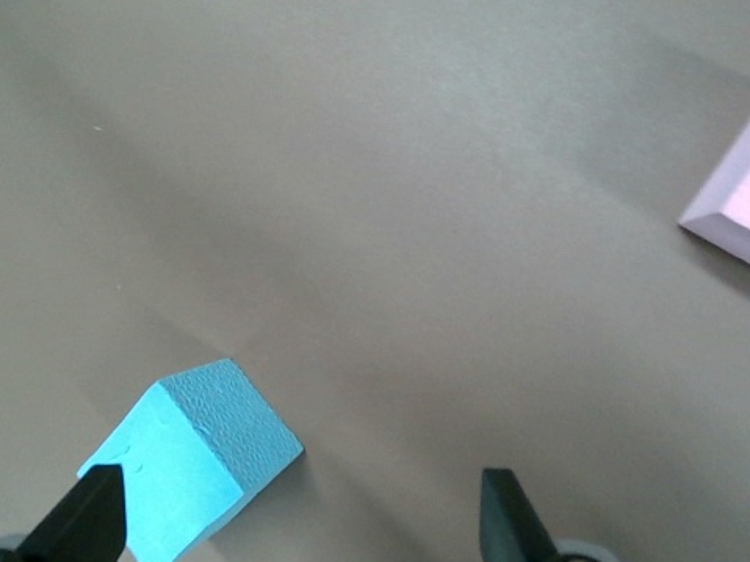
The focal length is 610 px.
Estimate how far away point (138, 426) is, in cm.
25.8
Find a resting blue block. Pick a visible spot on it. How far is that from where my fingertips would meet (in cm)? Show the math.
Where the fingertips would meet: pixel (308, 481), depth ≈ 16.4 cm
Resting blue block: pixel (199, 445), depth ≈ 24.8 cm
Ahead = object depth − fingertip depth = 24.8 − 16.4 = 8.4 cm
Right of the fingertips ≈ -5.0 cm
Down from the fingertips ≈ 1.6 cm
Straight-line distance = √(ahead² + right² + down²) = √(8.4² + (-5.0)² + 1.6²) = 9.9 cm
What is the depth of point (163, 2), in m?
0.319
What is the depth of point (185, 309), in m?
0.320
